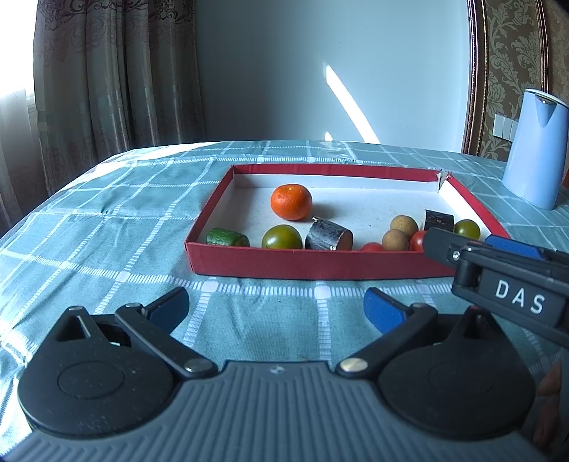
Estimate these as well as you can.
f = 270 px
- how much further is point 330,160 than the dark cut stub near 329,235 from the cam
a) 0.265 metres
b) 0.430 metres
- a
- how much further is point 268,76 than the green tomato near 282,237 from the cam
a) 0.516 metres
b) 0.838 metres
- b
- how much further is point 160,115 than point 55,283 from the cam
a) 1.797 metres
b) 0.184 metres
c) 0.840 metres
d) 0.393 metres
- c
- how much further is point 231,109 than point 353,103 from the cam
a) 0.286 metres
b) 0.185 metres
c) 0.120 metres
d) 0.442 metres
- b
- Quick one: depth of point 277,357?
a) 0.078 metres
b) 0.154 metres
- b
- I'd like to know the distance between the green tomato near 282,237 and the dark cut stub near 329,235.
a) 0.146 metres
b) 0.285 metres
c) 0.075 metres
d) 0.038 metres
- d
